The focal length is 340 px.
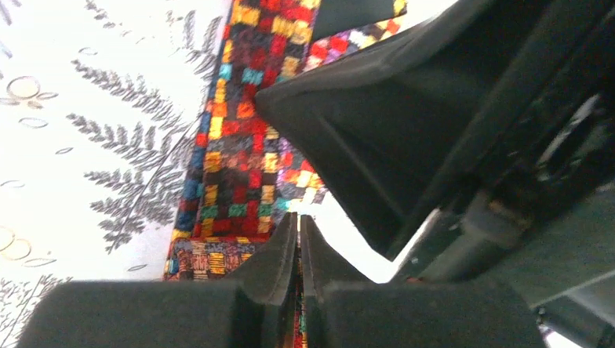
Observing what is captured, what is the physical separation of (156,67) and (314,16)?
0.065m

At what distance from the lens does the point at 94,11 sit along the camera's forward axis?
0.354 ft

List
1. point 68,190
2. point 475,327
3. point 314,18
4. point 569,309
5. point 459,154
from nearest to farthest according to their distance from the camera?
point 475,327 < point 459,154 < point 68,190 < point 314,18 < point 569,309

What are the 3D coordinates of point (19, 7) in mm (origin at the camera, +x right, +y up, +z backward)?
(-85, 49, -99)

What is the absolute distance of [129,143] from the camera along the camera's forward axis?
0.124 meters

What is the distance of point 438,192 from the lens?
77 mm

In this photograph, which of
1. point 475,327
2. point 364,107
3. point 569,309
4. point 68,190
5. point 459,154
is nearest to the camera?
point 475,327

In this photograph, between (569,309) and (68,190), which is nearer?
(68,190)

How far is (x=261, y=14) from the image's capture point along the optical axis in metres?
0.128

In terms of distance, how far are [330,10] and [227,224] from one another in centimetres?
10.3

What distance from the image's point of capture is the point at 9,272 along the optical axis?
0.381 feet

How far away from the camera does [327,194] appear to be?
0.181 meters

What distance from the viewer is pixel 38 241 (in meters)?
0.118

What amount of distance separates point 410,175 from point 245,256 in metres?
0.079

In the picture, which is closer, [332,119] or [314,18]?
[332,119]

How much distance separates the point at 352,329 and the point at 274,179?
0.414ft

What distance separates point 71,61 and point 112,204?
0.052 meters

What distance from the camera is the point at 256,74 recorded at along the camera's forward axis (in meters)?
0.135

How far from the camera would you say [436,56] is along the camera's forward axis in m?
0.072

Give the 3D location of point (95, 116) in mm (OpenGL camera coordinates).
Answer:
(-74, 20, -116)

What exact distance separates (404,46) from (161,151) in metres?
0.099

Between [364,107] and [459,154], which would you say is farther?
[364,107]

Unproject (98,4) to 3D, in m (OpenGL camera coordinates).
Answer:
(-0.068, 0.055, -0.108)
